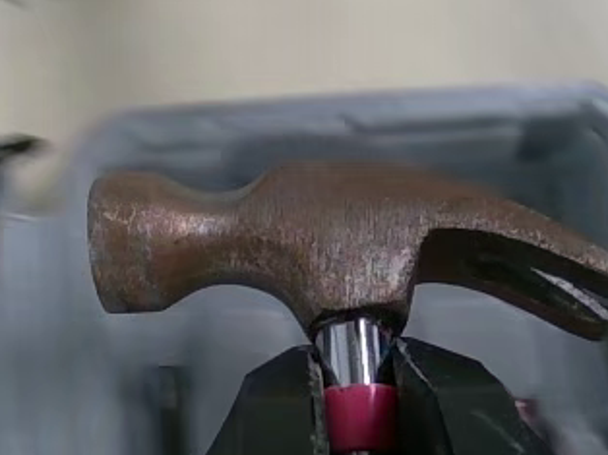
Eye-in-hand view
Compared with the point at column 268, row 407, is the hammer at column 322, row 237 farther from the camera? yes
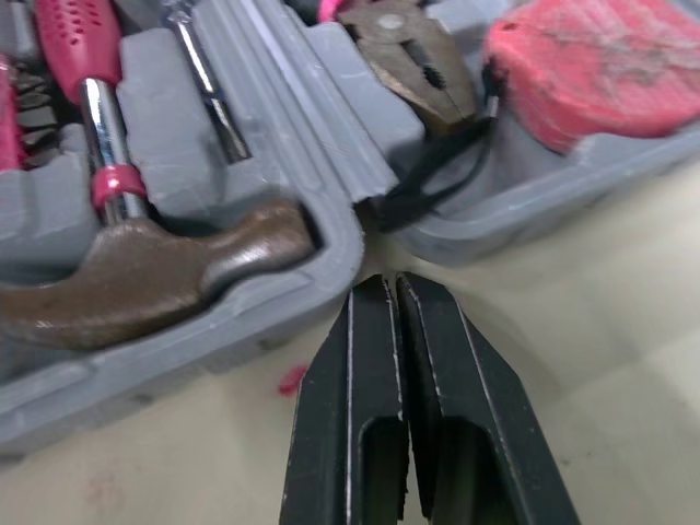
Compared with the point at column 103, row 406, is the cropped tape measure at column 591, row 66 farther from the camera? yes
